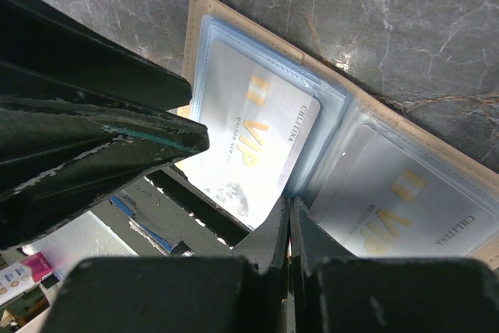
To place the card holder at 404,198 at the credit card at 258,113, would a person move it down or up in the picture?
up

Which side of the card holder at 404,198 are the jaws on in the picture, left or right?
left

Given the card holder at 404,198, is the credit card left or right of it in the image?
left

